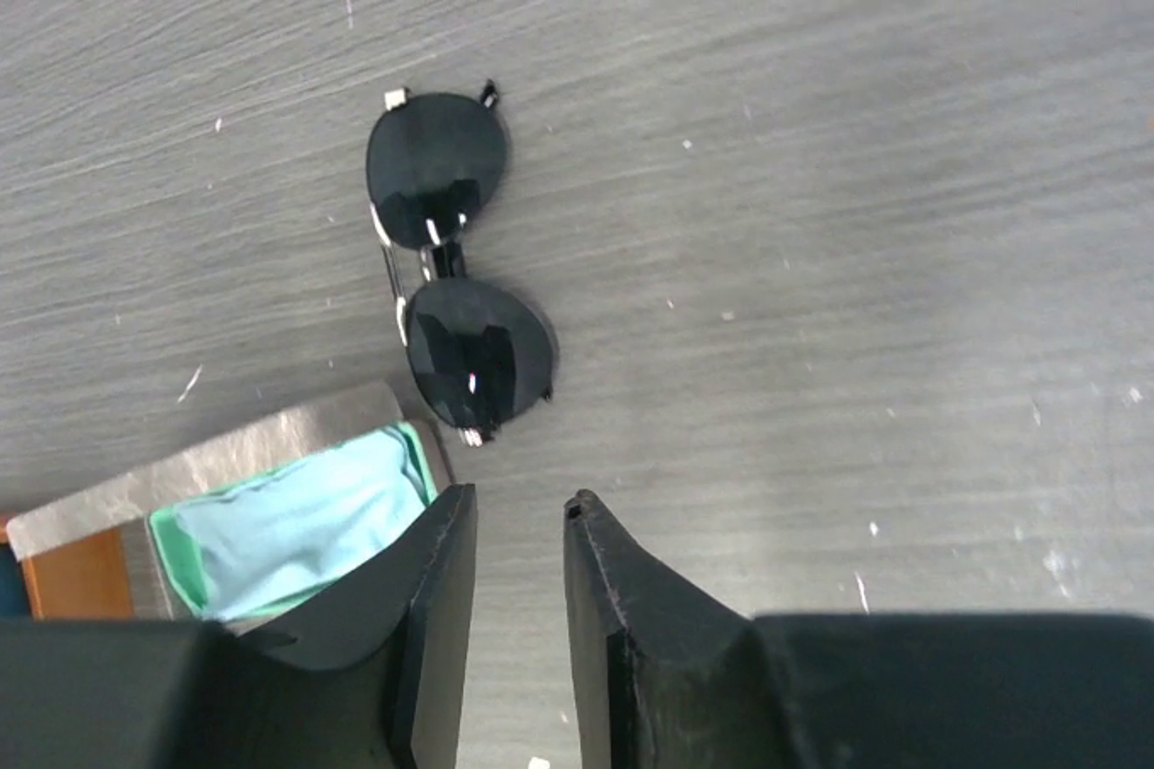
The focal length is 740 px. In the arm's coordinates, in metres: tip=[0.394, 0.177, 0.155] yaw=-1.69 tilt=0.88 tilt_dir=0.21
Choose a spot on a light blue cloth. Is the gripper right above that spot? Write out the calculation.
Light blue cloth: at (291, 530)
Spot straight below the gripper: (652, 445)
Error right in the picture ≈ -0.162 m
Error up in the picture ≈ -0.045 m
Picture right, in the arm's axes = (cos(yaw), sin(yaw)) = (cos(-1.69), sin(-1.69)) = (-0.119, -0.993)
Picture up, in the arm's axes = (-sin(yaw), cos(yaw)) = (0.993, -0.119)
Move = error right * picture right + error up * picture up = -0.162 * (-0.119, -0.993) + (-0.045) * (0.993, -0.119) = (-0.025, 0.166) m
Target = tip + move = (0.394, 0.177) + (-0.025, 0.166) = (0.369, 0.343) m
Distance to move = sqrt((-0.025)^2 + 0.166^2) = 0.168 m
Lined up (within 0.02 m)? 0.168 >= 0.02, so no
